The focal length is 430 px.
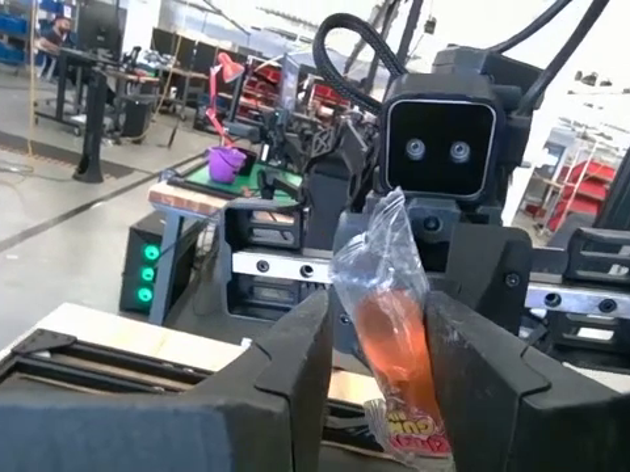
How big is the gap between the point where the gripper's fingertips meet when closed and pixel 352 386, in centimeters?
69.1

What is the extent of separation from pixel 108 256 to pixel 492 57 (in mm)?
2956

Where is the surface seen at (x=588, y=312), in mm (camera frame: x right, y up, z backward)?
(111, -31, -164)

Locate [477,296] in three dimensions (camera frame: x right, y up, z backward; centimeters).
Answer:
(5.8, -2.2, -14.7)

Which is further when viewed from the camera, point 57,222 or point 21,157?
point 21,157

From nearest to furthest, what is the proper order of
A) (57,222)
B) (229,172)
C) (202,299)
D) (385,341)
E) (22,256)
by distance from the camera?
1. (385,341)
2. (229,172)
3. (202,299)
4. (22,256)
5. (57,222)

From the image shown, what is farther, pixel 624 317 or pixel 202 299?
pixel 202 299

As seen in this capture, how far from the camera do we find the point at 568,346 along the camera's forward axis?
0.576ft

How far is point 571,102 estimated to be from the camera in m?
4.285

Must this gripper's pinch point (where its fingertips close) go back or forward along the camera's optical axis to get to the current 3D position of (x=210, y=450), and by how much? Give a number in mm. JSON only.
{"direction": "back", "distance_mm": 73}

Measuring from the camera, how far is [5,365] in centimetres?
60.4

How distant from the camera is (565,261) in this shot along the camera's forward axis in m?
0.169

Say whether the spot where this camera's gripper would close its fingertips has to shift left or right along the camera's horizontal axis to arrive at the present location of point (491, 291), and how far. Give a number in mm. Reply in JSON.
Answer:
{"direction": "right", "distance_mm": 47}

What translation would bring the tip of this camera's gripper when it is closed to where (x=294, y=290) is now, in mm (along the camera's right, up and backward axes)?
(-27, -6, -94)

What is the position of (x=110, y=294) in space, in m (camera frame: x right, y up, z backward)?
(-1.125, -0.324, -2.417)

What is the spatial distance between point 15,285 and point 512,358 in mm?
2730

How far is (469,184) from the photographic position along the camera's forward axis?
0.182m

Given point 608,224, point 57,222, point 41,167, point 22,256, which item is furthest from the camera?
point 41,167

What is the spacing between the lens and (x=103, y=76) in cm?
382.2

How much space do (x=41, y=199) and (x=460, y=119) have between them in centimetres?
383.9

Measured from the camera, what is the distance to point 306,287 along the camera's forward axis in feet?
0.646

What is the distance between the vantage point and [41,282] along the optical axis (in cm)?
236.4

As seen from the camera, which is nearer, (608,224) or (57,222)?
(608,224)

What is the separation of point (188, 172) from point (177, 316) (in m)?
0.649

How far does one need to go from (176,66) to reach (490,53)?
603.0 cm

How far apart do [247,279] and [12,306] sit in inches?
94.60

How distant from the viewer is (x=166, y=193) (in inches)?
61.55
